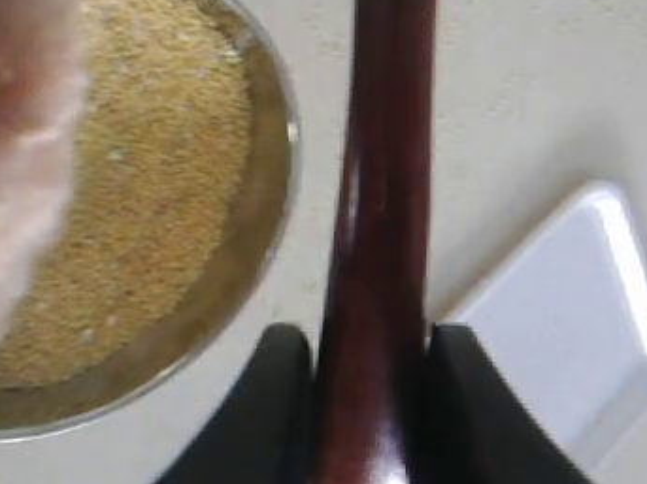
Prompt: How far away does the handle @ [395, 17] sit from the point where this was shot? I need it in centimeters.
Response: around 9.6 cm

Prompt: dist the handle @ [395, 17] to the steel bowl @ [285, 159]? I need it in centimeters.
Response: around 19.4 cm

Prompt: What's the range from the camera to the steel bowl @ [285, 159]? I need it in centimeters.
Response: around 28.9 cm

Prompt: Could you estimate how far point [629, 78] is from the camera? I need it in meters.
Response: around 0.472 m

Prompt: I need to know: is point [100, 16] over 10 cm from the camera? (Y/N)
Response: Y

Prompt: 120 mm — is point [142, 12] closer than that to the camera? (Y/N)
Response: N

